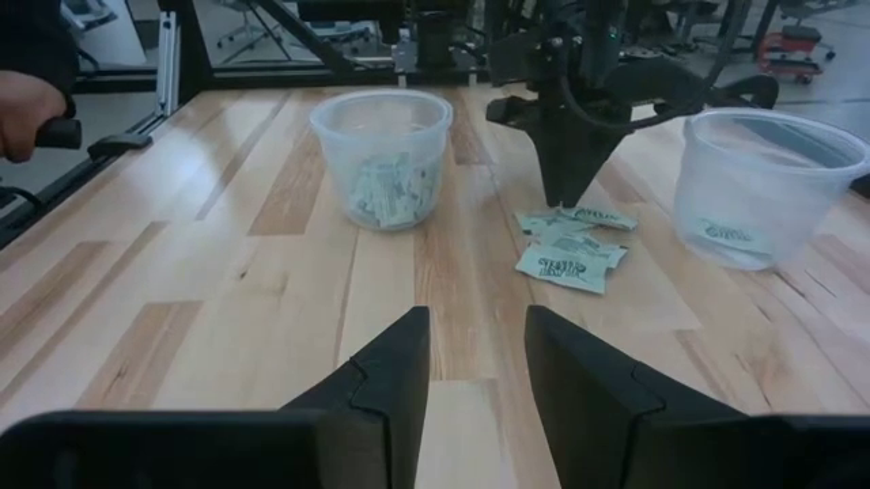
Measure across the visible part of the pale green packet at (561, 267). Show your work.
Physical span ≈ 5.8 cm
Edges: (521, 258), (604, 277)
Span in pixels = sqrt((604 - 521)^2 + (277 - 258)^2) = 85 px
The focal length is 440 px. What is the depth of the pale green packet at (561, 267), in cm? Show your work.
Depth = focal length * physical span / span in pixels = 440 * 5.8 / 85 = 30.0 cm
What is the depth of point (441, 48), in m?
0.66
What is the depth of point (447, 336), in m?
0.27
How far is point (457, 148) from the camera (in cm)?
48.4
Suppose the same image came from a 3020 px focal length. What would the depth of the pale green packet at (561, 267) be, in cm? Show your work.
Depth = focal length * physical span / span in pixels = 3020 * 5.8 / 85 = 206.1 cm
